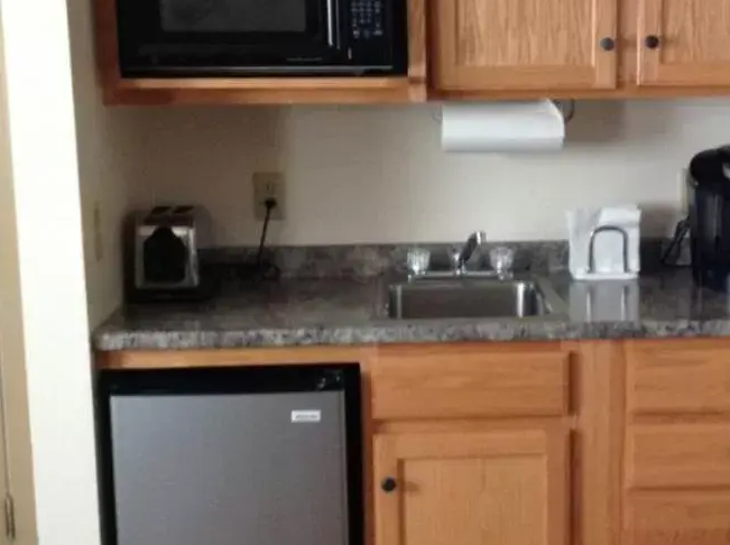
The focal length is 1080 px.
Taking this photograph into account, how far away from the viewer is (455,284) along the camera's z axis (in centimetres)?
243

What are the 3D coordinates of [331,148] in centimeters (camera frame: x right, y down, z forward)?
(-7, -28, 249)

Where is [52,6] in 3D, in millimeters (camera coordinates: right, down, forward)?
(-536, -460, 1923)

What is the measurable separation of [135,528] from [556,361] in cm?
84

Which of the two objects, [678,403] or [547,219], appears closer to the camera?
[678,403]

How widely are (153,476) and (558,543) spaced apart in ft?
2.53

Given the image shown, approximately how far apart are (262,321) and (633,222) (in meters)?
0.85

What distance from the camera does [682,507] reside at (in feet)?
6.65

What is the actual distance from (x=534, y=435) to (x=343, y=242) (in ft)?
2.38

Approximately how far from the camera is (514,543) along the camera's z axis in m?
2.05

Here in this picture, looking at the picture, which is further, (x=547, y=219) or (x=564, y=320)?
(x=547, y=219)

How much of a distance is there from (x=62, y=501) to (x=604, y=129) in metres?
1.40

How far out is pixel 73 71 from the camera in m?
1.97

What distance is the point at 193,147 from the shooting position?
8.16ft

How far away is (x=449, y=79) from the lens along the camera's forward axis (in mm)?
2178

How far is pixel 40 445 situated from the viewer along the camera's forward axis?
2.03 metres

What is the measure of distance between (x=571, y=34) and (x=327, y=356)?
2.66 feet

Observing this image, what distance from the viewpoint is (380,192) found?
2.50m

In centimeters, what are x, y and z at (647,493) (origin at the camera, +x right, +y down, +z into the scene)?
(54, 43, 203)

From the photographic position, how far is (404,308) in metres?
2.43
